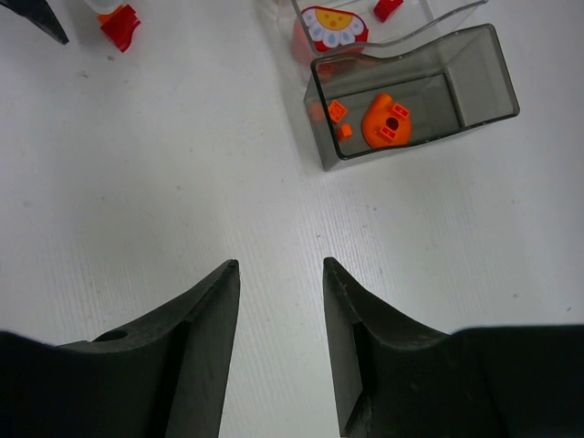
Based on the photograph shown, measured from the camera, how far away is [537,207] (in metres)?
0.359

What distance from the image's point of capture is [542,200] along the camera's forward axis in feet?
1.183

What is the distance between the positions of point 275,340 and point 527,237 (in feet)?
0.878

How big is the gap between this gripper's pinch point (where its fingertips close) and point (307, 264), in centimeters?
17.8

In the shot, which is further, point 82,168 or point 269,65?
point 269,65

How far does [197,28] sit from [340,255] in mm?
244

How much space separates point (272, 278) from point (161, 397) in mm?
259

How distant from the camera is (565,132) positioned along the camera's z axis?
1.211 feet

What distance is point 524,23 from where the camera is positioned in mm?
371

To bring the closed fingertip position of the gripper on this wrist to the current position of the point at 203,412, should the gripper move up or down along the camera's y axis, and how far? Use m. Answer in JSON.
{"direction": "down", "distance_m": 0.027}

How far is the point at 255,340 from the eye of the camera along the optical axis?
31.5 cm

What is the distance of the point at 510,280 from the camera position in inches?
13.79

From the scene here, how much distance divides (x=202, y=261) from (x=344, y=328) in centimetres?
24.6

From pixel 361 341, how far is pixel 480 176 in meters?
0.339

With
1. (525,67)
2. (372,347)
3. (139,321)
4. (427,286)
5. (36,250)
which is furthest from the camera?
(525,67)

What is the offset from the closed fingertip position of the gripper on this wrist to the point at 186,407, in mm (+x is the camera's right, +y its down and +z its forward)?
(-17, 19, -75)

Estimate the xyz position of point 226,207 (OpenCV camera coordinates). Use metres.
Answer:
(-0.059, -0.012, 0.319)

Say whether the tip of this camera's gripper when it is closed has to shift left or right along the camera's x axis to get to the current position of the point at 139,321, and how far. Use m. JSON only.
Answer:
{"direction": "left", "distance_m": 0.032}

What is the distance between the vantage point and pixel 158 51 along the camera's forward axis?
0.319 meters

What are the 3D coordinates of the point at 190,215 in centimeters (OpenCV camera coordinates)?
(-9.0, -0.5, 31.4)

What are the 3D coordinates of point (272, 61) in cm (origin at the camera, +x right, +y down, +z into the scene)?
(-2.0, -14.8, 33.3)

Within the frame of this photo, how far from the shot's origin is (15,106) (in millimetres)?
300

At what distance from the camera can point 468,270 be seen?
0.345m

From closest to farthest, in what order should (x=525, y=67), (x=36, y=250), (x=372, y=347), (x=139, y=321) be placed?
1. (x=372, y=347)
2. (x=139, y=321)
3. (x=36, y=250)
4. (x=525, y=67)

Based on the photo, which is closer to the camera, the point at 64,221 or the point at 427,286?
the point at 64,221

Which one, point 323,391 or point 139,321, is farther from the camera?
point 323,391

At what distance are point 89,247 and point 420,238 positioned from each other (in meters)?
0.294
